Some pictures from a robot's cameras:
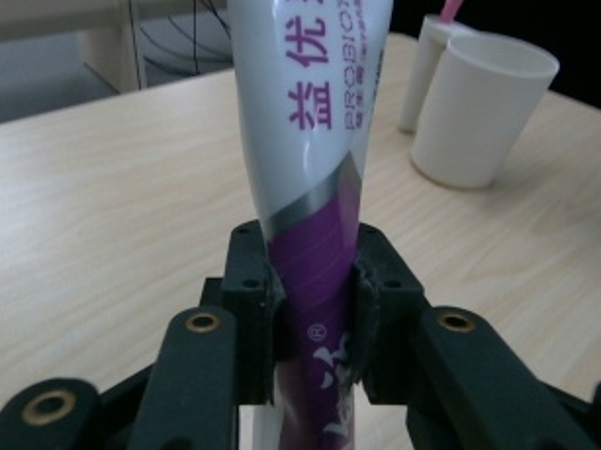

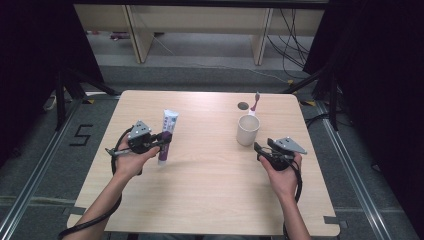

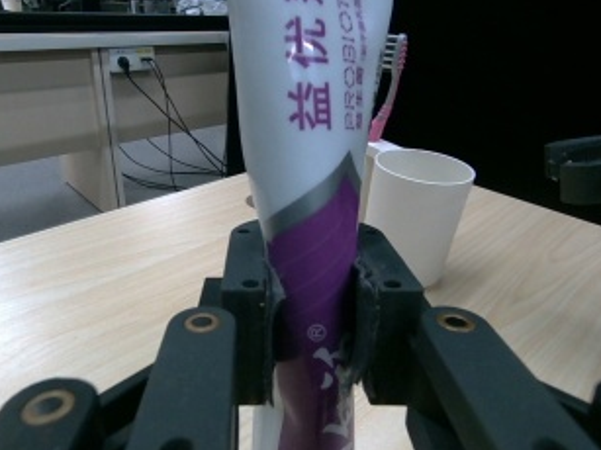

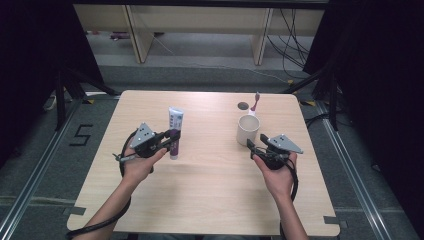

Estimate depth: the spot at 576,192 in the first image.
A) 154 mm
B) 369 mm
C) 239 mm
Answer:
B) 369 mm
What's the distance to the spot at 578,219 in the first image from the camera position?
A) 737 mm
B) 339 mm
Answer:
B) 339 mm
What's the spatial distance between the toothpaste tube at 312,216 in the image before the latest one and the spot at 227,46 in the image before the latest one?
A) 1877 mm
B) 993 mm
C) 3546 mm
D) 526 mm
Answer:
A) 1877 mm
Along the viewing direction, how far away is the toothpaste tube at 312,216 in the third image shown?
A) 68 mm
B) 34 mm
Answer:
A) 68 mm
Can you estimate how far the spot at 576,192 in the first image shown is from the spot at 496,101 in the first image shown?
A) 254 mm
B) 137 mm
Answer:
B) 137 mm
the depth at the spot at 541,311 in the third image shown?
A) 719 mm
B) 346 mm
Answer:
B) 346 mm
